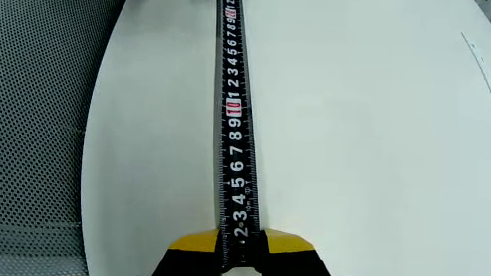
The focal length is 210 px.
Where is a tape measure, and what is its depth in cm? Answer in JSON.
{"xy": [238, 197], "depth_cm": 12.1}
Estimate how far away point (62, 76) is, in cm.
15.4
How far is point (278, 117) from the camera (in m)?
0.151
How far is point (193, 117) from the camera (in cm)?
15.4
